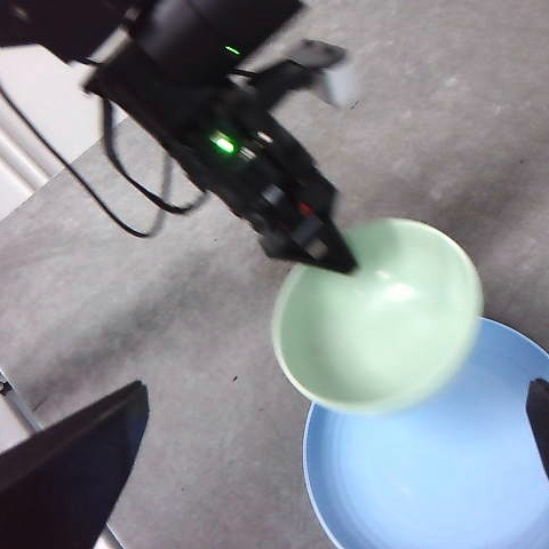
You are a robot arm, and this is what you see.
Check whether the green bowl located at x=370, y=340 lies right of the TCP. yes
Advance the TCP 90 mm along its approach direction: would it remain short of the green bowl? yes
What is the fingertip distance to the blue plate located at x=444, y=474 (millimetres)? 280 mm
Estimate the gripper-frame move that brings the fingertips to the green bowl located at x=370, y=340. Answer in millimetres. right: 22 mm, down: 101 mm, forward: 212 mm
